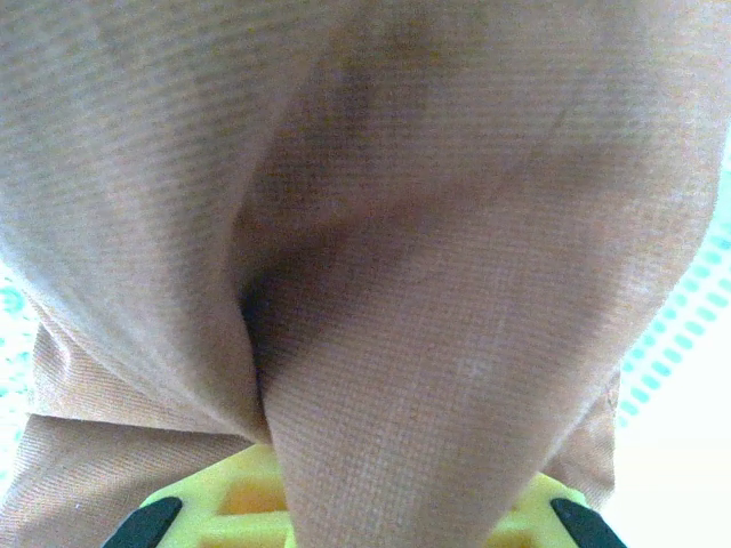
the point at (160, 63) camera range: 4.1 cm
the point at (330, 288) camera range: 6.2 cm
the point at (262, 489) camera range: 6.8 cm
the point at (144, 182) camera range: 4.6 cm
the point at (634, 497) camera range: 25.3 cm
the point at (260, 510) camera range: 6.6 cm
